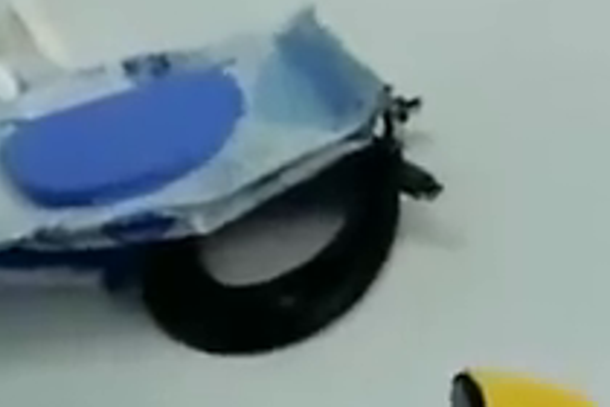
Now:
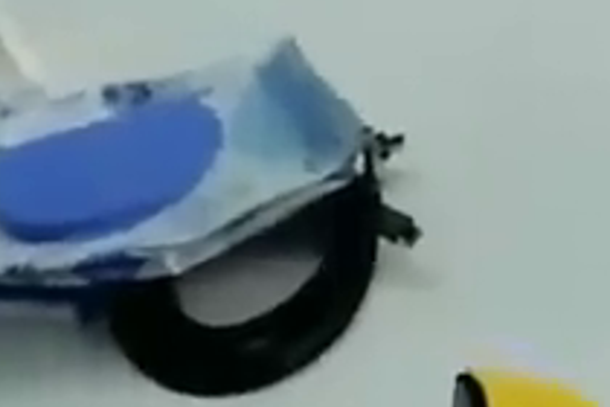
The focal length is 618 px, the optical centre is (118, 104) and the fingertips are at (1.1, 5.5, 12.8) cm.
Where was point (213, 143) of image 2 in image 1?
[235, 111]
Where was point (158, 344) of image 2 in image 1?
[184, 305]
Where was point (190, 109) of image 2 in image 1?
[212, 78]
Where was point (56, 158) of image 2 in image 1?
[80, 127]
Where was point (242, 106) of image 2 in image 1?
[263, 74]
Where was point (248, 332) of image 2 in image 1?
[273, 290]
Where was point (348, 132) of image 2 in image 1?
[369, 94]
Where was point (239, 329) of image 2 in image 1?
[264, 288]
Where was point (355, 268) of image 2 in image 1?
[378, 226]
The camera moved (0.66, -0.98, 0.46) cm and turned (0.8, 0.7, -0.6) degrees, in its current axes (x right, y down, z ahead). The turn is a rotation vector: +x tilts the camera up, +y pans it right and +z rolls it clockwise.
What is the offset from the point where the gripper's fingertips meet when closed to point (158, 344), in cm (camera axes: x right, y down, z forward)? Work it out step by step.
Match in image 1: (184, 305)
Lens distortion: too large to triangulate
Depth by eye ~ 21.2 cm
Right of the camera ~ 1.4 cm
Down from the camera ~ 8.7 cm
From the fingertips = (right, down, depth) - fingertips = (1.4, 8.7, 21.2) - (1.1, 5.5, 12.8) = (0.3, 3.2, 8.4) cm
Would closing now pinch that exact spot? no
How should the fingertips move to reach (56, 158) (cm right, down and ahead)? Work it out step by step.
Match in image 1: (80, 127)
Lens distortion: small
Corrected for the turn = (80, 127) rotated by (-0.8, -0.7, 0.6) degrees = (72, 135)
Shift in y = 135 - 158 = -23 px
Pixels from centre = 135 - 104 = 31 px
Depth = (focal length * move down - pixels from centre * move ahead) / shift = (618 * (-0.98) - 31 * 0.46) / (-23) = (-605.64 - 14.26) / (-23) = -619.9 / (-23) = 27.0 cm
Right of the camera = (x - centre x) * depth / focal length = (56 - 118) * 27.0 / 618 = -2.7 cm
Down from the camera = (y - centre y) * depth / focal length = (158 - 104) * 27.0 / 618 = 2.4 cm
From the fingertips = (right, down, depth) - fingertips = (-2.7, 2.4, 27.0) - (1.1, 5.5, 12.8) = (-3.8, -3.1, 14.2) cm
Would closing now pinch that exact spot? no
